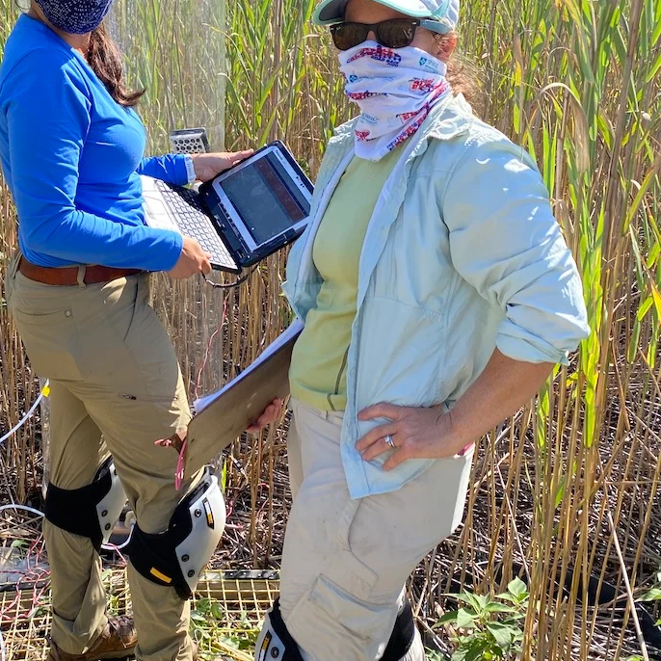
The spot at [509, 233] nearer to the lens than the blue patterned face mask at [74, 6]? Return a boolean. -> true
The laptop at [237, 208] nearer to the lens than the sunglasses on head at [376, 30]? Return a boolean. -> false
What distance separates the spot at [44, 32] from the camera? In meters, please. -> Maybe 1.99 m.
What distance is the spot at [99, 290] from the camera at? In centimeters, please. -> Roughly 205 cm.
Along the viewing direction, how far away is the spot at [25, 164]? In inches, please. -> Looks like 76 in.
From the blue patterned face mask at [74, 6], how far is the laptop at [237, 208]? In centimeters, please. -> Straight line: 51 cm.
